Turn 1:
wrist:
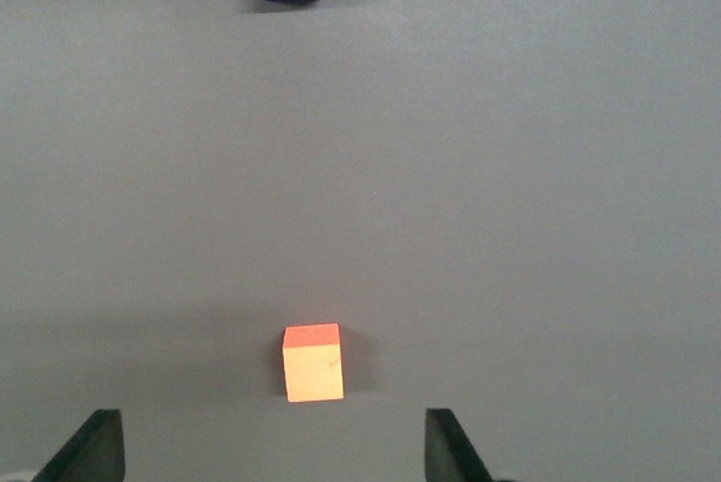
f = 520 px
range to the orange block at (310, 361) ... 54.9 centimetres.
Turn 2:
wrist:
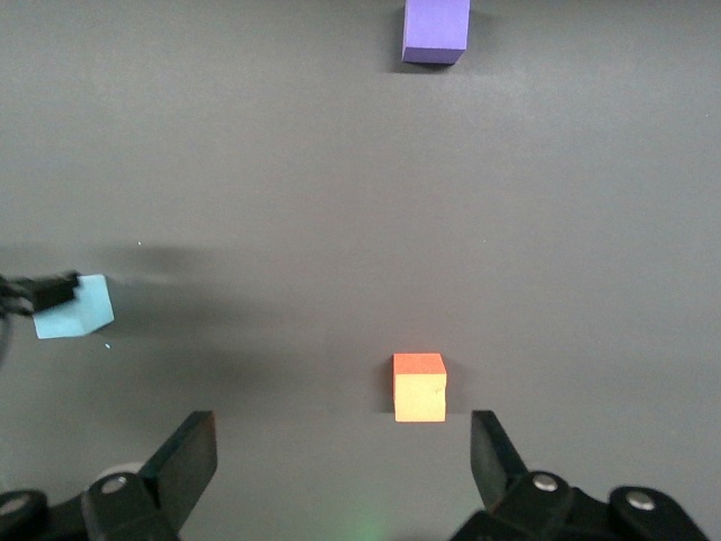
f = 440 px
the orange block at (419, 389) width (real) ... 6.3 centimetres.
